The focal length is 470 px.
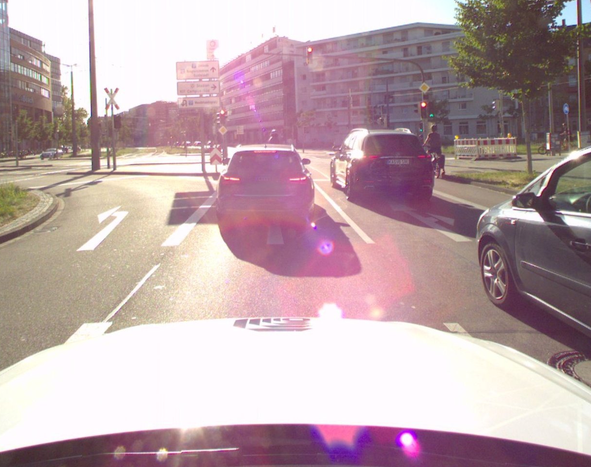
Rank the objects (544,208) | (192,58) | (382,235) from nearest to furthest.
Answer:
(544,208) → (382,235) → (192,58)

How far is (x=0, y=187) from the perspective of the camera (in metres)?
14.8

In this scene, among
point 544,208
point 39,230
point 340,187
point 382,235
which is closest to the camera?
point 544,208

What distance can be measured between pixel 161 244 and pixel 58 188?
11840 millimetres

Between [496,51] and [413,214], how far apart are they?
6937mm

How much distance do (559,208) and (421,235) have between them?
4.01 meters

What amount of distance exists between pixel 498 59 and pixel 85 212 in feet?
38.0

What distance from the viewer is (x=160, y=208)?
10.9 metres

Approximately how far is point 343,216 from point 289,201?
1.62 m

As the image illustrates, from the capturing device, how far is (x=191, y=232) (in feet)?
25.5

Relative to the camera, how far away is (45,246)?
729 cm

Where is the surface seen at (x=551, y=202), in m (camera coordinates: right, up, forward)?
(2.01, 0.26, 3.90)

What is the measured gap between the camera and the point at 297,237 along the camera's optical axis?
7636 millimetres

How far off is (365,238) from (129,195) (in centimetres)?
875

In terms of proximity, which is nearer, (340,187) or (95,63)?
(340,187)

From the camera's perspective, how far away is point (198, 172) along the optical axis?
19.6 m

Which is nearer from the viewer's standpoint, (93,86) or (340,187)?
(340,187)

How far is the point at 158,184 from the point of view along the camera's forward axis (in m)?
16.4

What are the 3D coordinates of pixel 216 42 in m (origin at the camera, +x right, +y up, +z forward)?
(-3.64, 8.54, 20.07)

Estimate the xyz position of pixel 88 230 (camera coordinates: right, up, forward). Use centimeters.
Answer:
(-383, 7, 854)

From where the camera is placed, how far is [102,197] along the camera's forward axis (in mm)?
13461

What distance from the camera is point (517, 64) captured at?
12534 millimetres

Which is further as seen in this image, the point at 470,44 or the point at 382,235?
the point at 470,44
